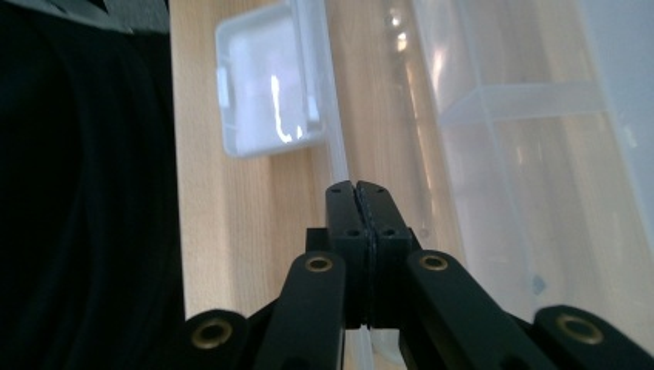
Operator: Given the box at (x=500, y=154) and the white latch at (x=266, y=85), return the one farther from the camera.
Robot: That's the box.
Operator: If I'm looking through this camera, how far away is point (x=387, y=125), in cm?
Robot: Approximately 24.1 cm.
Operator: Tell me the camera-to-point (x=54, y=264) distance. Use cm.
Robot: I'd estimate 18.2 cm.
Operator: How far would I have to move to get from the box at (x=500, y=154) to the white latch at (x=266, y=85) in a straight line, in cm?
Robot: Roughly 18.6 cm.
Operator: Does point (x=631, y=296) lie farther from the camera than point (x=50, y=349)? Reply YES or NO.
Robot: YES
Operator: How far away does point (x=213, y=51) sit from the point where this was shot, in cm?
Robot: Depth: 23.1 cm.
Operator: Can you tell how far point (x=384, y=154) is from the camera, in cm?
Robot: The depth is 23.7 cm.
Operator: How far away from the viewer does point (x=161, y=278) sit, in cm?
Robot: Around 23.7 cm.
